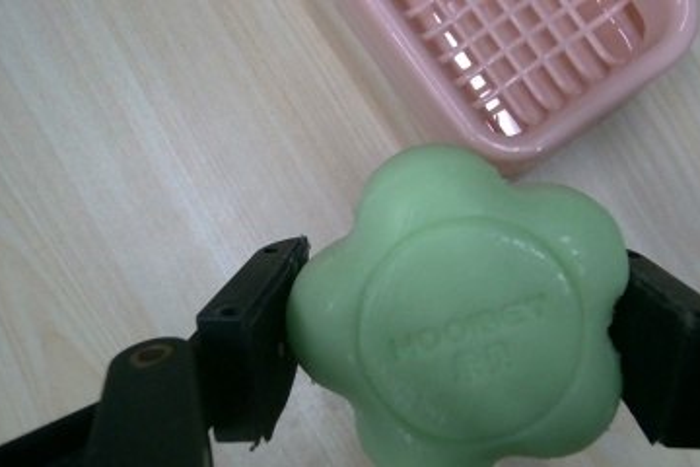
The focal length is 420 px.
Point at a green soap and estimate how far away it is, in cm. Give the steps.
Position in the image: (450, 306)
Endpoints: (290, 306), (611, 306)
Size in pixels = 611 − 290 = 321 px
Actual size ≈ 5.6 cm
Depth = focal length × actual size ÷ size in pixels = 420 × 5.6 ÷ 321 = 7.3 cm
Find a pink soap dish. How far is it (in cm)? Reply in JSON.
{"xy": [512, 71], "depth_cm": 14.7}
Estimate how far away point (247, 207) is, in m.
0.160
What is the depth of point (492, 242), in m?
0.066
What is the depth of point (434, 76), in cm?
12.6
